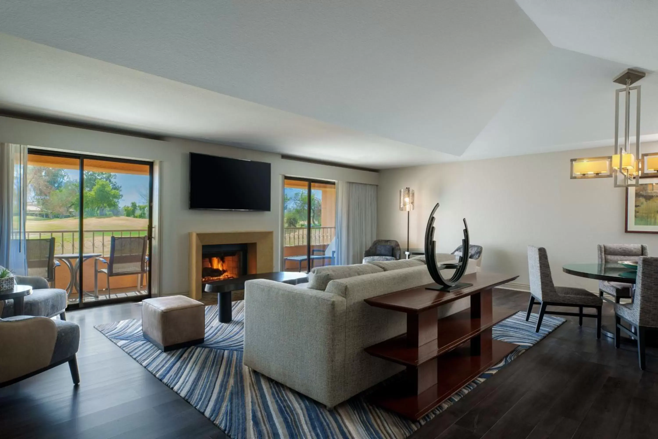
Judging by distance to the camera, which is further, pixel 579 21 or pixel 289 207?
pixel 289 207

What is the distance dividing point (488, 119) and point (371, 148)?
1818mm

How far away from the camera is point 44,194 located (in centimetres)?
450

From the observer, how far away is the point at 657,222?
519cm

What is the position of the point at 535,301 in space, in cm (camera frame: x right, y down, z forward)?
(286, 114, 502)

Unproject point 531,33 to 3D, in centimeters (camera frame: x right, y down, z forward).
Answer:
(172, -157, 308)

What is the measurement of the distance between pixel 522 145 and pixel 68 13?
5859 millimetres

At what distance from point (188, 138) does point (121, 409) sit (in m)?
4.07

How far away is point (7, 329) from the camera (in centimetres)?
216

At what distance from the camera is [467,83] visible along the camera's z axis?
375 cm

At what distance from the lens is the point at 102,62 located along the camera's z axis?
274 cm

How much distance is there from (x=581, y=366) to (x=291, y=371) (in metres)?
2.45

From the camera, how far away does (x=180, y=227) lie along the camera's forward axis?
17.9 ft

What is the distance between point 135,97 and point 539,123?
16.5 ft

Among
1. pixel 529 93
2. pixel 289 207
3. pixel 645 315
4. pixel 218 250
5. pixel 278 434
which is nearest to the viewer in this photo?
pixel 278 434

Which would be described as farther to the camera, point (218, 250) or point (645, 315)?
point (218, 250)

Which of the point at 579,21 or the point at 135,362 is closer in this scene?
the point at 579,21

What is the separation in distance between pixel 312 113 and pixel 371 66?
2.61 ft

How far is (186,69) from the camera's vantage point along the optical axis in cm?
273

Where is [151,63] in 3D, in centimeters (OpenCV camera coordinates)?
(-127, -111, 260)

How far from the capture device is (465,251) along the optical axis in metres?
2.93

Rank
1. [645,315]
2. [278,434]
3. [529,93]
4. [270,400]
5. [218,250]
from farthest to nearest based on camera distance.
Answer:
[218,250] → [529,93] → [645,315] → [270,400] → [278,434]

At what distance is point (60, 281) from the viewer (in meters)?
4.69
